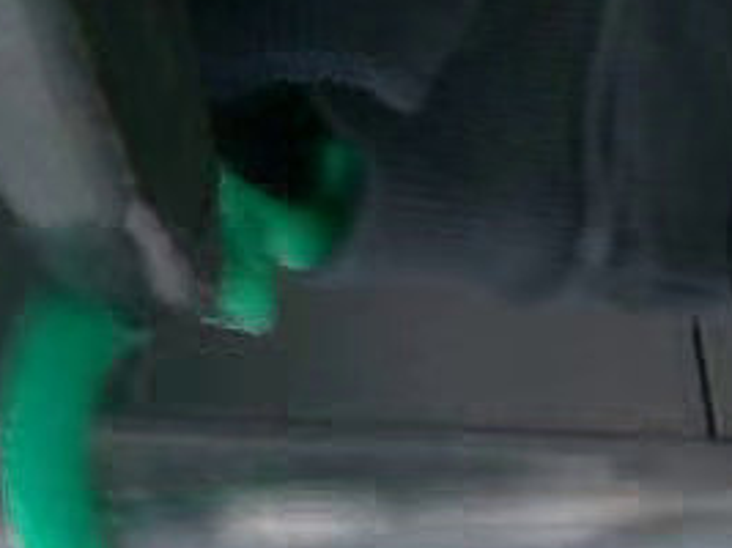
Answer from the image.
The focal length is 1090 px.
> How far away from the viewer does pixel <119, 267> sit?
85 millimetres.
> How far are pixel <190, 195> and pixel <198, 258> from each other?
5 millimetres.
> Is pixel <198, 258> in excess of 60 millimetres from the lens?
Yes.
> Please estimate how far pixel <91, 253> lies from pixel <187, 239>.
9 millimetres.
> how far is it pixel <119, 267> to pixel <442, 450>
30 millimetres.
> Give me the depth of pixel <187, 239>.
90 millimetres.
